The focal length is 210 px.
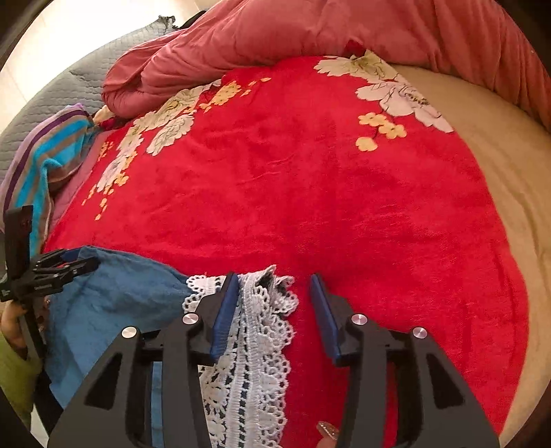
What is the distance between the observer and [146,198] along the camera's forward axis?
0.774 feet

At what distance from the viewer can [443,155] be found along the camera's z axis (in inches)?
4.60

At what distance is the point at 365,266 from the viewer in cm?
10.2

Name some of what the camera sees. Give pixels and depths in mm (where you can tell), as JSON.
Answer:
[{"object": "red blanket", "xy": [344, 206], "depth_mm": 126}, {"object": "striped towel", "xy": [45, 155]}]

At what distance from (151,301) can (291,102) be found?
257 mm

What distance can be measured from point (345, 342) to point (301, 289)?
49mm

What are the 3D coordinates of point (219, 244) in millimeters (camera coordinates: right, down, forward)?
(-40, 13, 153)

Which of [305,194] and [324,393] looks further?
[305,194]

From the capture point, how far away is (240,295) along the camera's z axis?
10.0 cm

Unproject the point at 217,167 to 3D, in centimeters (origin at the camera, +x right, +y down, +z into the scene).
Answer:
(-5.9, -6.3, 21.2)

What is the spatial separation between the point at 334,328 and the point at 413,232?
71 mm

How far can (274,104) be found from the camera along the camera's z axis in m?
0.244

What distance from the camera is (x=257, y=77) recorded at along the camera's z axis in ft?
1.048

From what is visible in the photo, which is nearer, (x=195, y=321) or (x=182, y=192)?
(x=195, y=321)

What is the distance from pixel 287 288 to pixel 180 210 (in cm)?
13.8

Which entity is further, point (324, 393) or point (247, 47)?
point (247, 47)

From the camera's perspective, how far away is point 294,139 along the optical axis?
0.186m

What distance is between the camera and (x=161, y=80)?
1.440 feet
